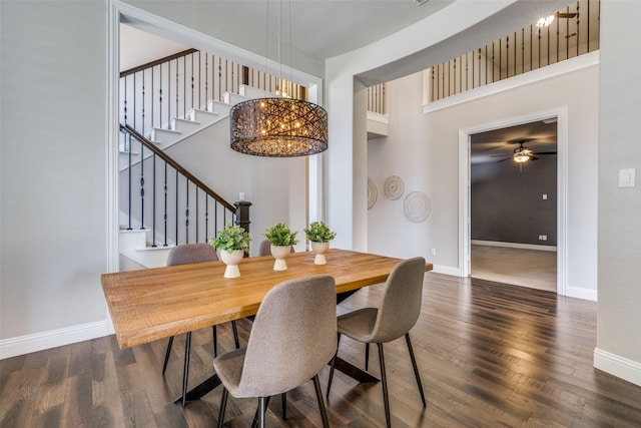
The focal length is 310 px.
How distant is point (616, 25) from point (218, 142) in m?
4.29

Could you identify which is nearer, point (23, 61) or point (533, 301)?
point (23, 61)

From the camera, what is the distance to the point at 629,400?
1.66 meters

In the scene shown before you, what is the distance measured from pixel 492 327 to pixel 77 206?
3.52 metres

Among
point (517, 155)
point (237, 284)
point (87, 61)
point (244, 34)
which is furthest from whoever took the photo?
point (517, 155)

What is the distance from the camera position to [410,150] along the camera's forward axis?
5270 mm

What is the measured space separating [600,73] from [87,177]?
3690 millimetres

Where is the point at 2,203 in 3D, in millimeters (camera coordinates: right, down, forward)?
(-2135, -67, 2055)

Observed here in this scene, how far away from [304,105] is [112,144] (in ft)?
5.31

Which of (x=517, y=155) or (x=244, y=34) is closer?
(x=244, y=34)

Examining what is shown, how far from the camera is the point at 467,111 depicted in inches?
179

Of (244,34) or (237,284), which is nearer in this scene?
(237,284)

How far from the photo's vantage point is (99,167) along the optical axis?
94.2 inches

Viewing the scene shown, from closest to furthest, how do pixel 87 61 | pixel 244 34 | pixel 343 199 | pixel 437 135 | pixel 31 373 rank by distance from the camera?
pixel 31 373 < pixel 87 61 < pixel 244 34 < pixel 343 199 < pixel 437 135

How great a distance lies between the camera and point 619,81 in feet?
6.23

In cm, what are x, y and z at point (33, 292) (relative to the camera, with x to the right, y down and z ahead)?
(-203, 55, 217)

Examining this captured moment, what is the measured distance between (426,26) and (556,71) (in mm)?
1954

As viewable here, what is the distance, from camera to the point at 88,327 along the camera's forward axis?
2371mm

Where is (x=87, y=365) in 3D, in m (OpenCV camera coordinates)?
(-1.52, 0.99, 2.00)

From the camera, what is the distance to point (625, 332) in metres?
1.88

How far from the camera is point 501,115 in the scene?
4.19 metres

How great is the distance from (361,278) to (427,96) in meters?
4.38

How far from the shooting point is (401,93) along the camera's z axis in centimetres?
539
